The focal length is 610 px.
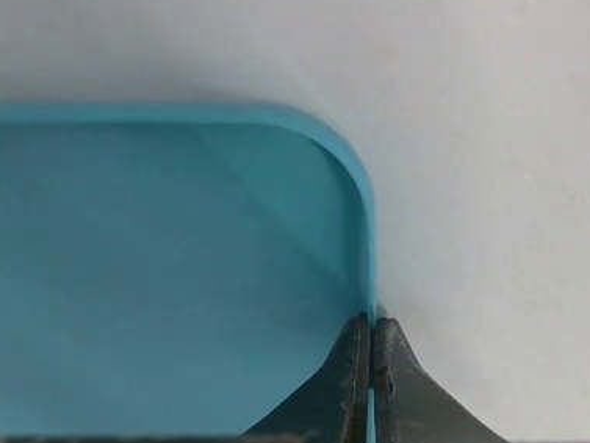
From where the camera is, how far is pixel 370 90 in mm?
127

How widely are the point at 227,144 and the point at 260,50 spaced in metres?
0.021

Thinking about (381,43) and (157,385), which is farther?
(157,385)

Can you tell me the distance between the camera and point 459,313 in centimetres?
14.8

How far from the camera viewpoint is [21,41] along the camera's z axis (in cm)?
13.2

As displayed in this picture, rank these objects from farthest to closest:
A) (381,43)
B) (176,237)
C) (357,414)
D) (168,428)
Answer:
(168,428) → (176,237) → (381,43) → (357,414)

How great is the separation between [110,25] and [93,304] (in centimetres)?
6.6

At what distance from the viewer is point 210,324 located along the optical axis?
15.6cm

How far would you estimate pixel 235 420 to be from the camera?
6.52 inches

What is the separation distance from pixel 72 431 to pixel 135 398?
0.020 m

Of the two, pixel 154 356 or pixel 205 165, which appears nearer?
pixel 205 165

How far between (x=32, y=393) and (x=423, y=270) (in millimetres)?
106

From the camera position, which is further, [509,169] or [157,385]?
[157,385]

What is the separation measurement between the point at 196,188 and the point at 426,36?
0.060 meters

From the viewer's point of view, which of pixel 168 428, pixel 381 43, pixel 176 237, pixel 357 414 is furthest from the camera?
pixel 168 428

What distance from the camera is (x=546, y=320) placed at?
0.146 metres

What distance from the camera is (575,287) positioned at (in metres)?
0.141

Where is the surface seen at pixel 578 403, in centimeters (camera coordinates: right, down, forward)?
(7.7, 5.0, 15.6)

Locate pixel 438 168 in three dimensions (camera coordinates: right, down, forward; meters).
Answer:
(0.032, -0.012, 0.133)

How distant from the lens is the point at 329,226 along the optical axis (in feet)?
0.463

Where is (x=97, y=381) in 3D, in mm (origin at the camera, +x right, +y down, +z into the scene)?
(-50, 41, 164)

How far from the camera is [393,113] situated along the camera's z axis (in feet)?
0.422
